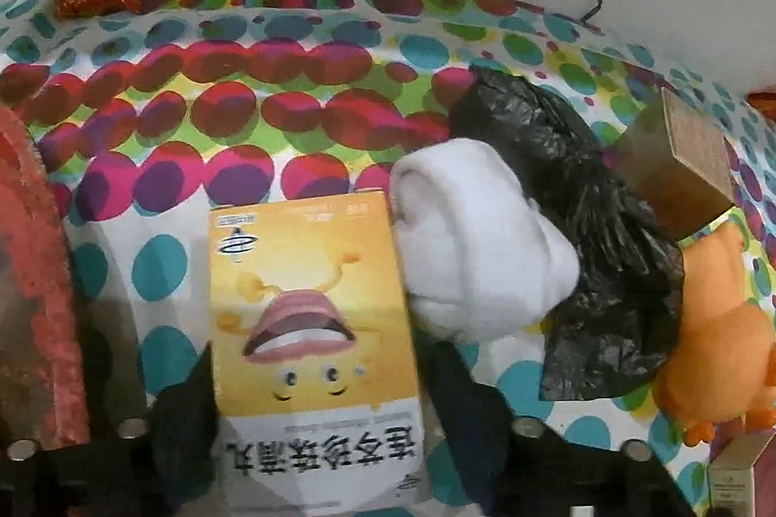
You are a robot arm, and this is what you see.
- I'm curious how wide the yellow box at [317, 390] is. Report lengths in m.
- 0.050 m
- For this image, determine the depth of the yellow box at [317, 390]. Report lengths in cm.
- 9.4 cm
